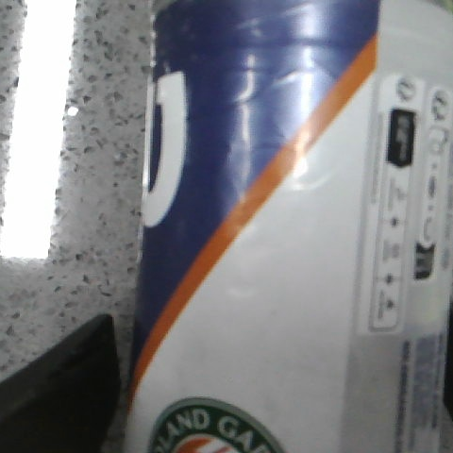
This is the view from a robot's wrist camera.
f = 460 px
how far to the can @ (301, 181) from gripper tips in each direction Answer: From the current fingertip position, the can is reached by moving 3 millimetres to the right, 49 millimetres up and 24 millimetres back.
